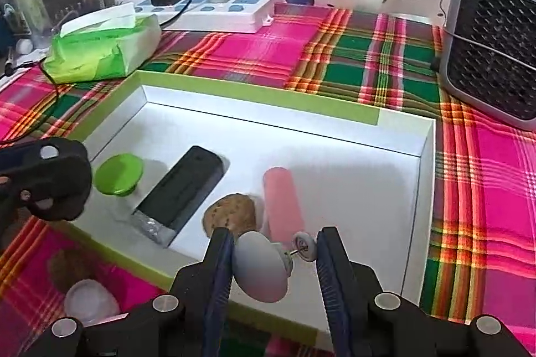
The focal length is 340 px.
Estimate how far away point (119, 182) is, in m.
0.19
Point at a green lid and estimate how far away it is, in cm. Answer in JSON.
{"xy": [118, 173], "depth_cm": 19.4}
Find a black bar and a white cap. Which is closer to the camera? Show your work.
Black bar: pixel (185, 190), depth ~ 19.8 cm
White cap: pixel (88, 301), depth ~ 14.6 cm
Comparison: 14.6 < 19.8
Closer: white cap
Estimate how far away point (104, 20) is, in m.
0.33
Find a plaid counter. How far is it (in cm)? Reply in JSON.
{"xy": [522, 201], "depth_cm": 19.3}
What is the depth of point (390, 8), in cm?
41.8
